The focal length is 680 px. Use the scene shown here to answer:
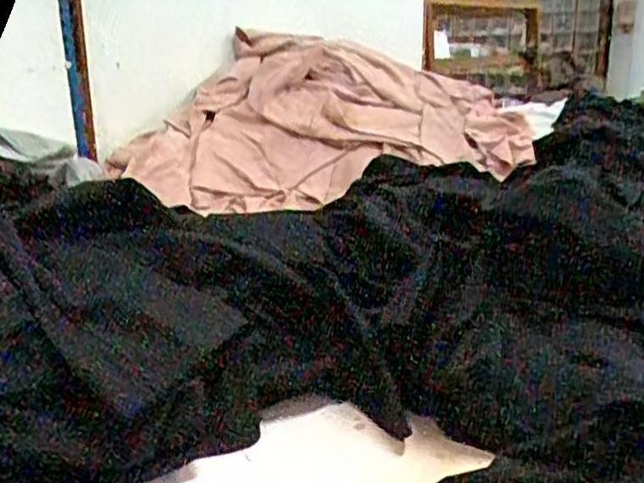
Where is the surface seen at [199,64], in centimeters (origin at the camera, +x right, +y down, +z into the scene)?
(-24.8, -35.9, 137.2)

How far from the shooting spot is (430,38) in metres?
2.234

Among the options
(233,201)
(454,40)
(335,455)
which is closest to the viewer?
(335,455)

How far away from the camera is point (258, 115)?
4.562 ft

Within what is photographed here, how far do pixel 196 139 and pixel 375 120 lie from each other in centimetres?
36.8

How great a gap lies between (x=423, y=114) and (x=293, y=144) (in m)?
0.324

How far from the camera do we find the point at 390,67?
1.507 metres

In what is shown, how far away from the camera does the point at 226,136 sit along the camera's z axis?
52.55 inches

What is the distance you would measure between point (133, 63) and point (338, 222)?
75.7 centimetres

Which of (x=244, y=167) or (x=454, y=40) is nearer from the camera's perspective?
(x=244, y=167)

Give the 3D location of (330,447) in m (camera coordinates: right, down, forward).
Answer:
(0.008, 0.188, 0.618)

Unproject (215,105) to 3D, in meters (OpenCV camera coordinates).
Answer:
(-0.218, -0.280, 1.392)

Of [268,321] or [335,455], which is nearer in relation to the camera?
[335,455]

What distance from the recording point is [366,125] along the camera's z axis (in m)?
1.386

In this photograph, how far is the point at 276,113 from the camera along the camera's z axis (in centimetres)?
138.3

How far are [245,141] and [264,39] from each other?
0.927 feet

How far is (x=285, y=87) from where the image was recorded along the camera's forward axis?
1.405 meters

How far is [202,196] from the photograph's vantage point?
49.78 inches

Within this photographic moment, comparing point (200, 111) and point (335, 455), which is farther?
point (200, 111)

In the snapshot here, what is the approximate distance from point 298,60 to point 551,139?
1.822 ft

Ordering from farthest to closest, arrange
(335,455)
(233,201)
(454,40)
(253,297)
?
(454,40), (233,201), (253,297), (335,455)

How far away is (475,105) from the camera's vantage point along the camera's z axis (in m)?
1.609

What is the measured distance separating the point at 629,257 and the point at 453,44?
1.575 metres
